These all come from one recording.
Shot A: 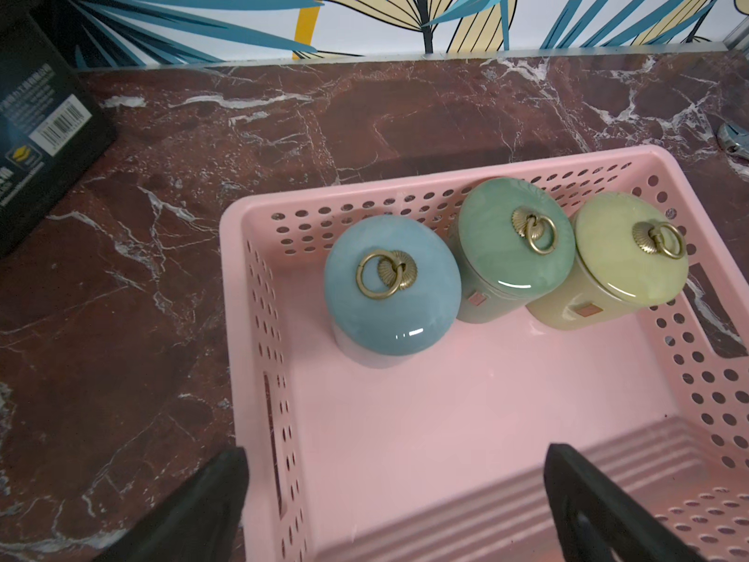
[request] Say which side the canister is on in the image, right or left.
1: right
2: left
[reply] 1: right
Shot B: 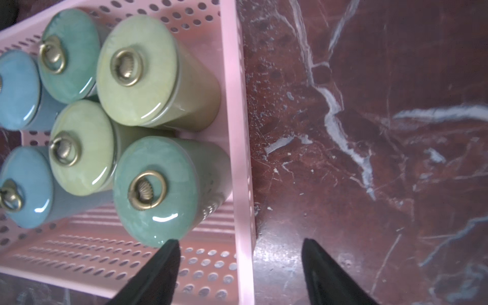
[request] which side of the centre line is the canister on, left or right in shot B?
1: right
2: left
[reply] 2: left
